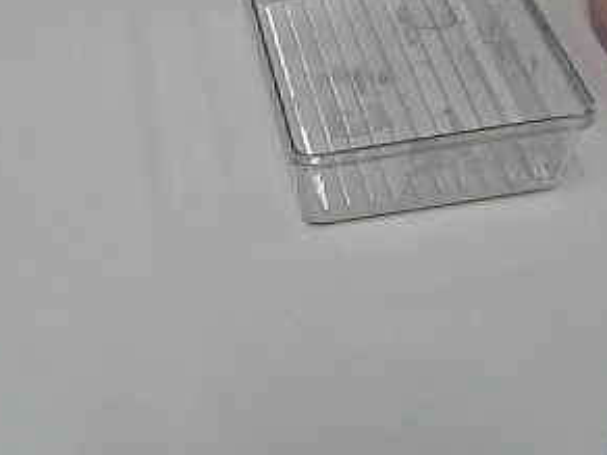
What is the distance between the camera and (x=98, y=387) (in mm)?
417

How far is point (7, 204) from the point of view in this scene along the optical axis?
486mm

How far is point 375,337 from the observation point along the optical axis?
436mm

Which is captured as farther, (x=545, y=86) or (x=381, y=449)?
(x=545, y=86)

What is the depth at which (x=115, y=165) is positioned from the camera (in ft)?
1.655

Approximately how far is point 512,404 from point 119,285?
17.3 cm

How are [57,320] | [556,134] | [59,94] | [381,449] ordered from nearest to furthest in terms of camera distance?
[381,449]
[57,320]
[556,134]
[59,94]

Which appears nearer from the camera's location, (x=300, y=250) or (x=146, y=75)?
(x=300, y=250)

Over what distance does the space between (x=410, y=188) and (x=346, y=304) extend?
0.067 m

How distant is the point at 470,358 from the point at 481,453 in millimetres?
44

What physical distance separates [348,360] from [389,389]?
0.070ft

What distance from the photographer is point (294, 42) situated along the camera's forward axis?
566mm

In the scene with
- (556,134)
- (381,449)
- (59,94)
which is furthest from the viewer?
(59,94)

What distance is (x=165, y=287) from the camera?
1.485ft

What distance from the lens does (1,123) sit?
0.524 meters

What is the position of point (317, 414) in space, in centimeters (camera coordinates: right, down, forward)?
(0.5, 7.4, 41.0)

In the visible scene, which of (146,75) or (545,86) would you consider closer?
(545,86)

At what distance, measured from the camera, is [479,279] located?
45.7 centimetres

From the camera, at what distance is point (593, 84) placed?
0.541 metres

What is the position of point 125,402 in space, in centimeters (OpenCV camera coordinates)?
(-7.2, 7.1, 41.3)

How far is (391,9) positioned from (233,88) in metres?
0.107

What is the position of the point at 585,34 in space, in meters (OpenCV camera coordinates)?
(0.148, -0.103, 0.567)

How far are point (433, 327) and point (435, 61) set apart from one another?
17.3 cm
